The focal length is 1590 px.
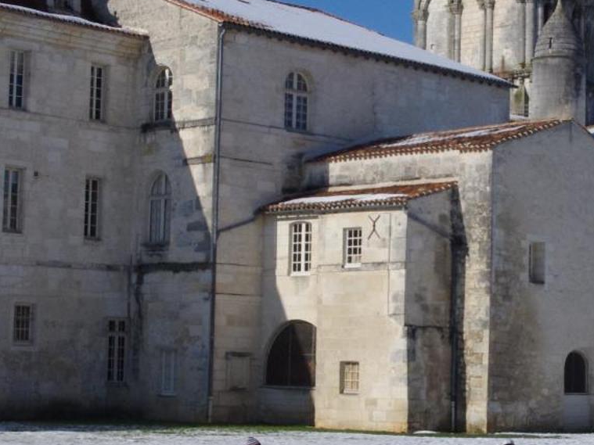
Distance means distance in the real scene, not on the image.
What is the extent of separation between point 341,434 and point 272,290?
5404 millimetres

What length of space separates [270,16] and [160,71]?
13.8 feet

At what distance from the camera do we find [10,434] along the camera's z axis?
33272mm

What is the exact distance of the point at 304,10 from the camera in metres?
49.3

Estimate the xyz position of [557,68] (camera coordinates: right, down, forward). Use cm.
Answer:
(912, -540, 5524)

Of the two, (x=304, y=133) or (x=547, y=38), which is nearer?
(x=304, y=133)

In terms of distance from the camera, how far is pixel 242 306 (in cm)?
3929

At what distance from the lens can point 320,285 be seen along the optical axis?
3806 centimetres

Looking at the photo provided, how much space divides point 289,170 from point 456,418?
8024 mm

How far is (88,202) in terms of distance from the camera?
4083cm

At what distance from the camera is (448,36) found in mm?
73836

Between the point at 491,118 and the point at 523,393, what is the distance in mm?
11697

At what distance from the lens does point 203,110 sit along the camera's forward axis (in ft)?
130

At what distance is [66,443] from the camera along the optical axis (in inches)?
1217

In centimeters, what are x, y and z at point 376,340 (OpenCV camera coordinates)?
(183, 273, 3671)

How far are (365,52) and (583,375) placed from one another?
10.4m

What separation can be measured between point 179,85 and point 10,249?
5.88 m

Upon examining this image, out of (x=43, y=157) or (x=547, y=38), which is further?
(x=547, y=38)

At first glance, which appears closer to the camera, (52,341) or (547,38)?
(52,341)

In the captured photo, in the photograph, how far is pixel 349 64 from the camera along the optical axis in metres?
42.8

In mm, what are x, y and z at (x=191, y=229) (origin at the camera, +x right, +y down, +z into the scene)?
(-2607, 173, 39567)
